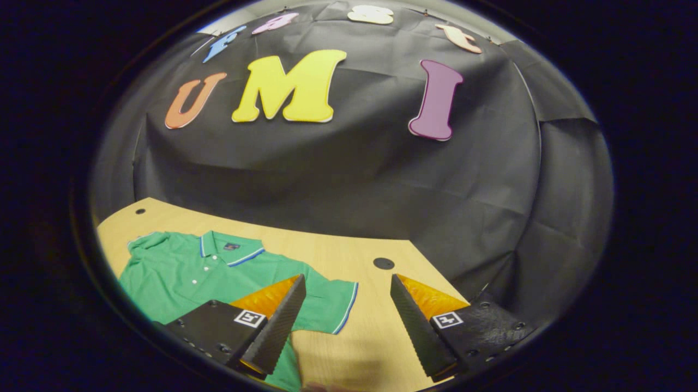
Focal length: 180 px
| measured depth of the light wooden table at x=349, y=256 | 42cm |
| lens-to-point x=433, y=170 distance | 45cm |
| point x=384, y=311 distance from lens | 25cm |
